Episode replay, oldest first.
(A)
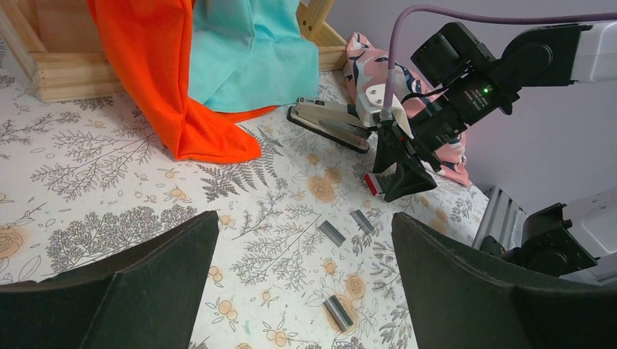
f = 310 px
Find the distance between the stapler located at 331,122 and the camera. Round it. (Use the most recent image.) 0.52 m
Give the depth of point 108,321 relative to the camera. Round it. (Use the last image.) 0.07 m
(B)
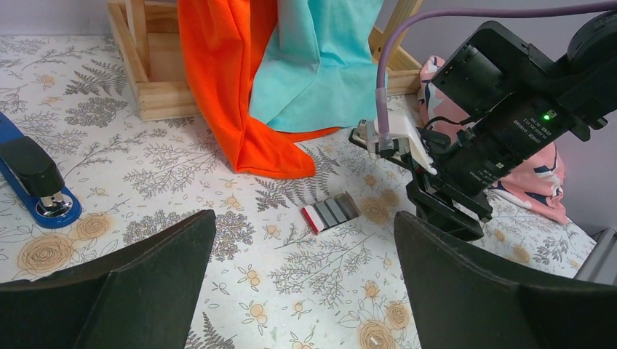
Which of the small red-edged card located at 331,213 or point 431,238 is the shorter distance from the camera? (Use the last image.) Point 431,238
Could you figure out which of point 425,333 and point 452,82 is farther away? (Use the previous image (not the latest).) Point 452,82
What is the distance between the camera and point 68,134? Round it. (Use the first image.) 0.32 m
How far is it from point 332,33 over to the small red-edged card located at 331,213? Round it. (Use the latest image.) 0.35 m
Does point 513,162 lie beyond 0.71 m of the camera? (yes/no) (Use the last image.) No
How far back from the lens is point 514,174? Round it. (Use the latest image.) 0.53 m
